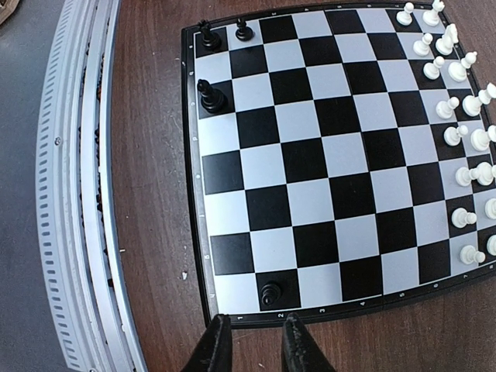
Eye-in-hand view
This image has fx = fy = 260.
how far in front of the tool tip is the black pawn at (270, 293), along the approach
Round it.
Approx. 7 centimetres.
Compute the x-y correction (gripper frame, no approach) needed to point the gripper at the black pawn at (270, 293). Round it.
The gripper should go 1 centimetre to the right and 5 centimetres down.
